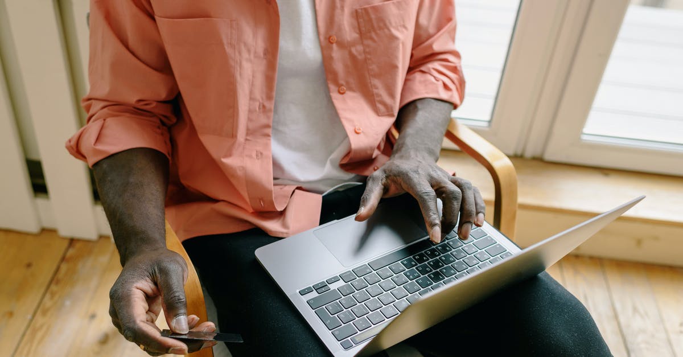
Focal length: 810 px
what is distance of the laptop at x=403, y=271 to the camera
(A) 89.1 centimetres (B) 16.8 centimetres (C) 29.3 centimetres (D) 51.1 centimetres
A
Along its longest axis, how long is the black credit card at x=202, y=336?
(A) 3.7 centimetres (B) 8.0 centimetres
B
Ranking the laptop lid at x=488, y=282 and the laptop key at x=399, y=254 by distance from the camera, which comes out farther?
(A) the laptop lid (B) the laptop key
B
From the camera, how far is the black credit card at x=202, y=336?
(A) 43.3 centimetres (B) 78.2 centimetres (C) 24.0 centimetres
B
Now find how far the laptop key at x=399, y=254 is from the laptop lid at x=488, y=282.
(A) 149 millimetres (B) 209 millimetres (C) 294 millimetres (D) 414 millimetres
A
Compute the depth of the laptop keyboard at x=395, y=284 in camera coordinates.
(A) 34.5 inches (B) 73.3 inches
A
